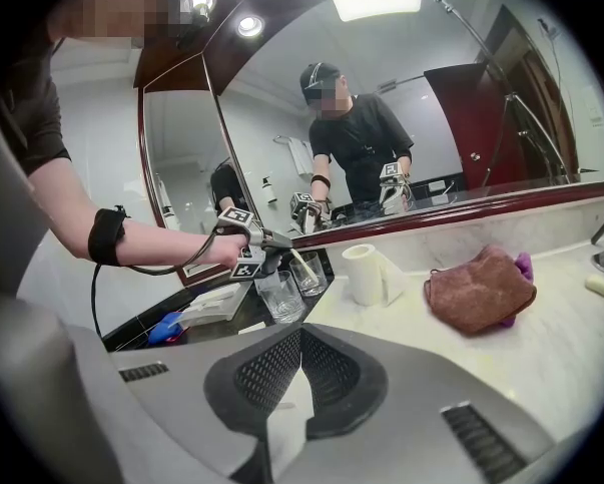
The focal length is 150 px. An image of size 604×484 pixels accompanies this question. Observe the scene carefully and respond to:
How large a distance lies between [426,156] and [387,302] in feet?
7.661

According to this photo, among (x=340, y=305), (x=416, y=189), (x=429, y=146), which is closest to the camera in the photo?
(x=340, y=305)

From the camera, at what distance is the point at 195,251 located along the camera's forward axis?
238 mm

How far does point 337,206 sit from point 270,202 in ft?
3.643

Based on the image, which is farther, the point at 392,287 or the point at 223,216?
the point at 223,216

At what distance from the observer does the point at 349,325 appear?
235mm

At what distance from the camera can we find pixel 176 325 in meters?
0.357

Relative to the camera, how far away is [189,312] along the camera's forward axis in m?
0.383

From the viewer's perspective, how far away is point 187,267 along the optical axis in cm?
52.0

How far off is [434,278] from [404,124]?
2.304 m

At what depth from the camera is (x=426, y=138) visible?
1.395 metres

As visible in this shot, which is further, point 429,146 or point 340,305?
point 429,146

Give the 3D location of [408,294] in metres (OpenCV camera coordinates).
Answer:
(0.202, 0.099, 0.243)

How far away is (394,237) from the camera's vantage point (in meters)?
0.286

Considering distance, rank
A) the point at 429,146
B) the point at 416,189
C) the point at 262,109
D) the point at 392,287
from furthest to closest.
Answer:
1. the point at 416,189
2. the point at 429,146
3. the point at 262,109
4. the point at 392,287

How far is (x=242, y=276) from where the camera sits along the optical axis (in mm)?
289

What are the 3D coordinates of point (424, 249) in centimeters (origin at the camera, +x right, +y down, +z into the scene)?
(25.0, 1.3, 25.8)

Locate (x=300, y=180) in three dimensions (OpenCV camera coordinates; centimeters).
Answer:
(-0.9, -56.0, 132.2)

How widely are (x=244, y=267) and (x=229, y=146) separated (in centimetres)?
86.7

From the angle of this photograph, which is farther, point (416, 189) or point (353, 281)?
point (416, 189)

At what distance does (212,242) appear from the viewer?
0.264m

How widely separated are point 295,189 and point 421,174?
1821 millimetres

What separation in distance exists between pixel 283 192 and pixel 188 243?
0.964 meters
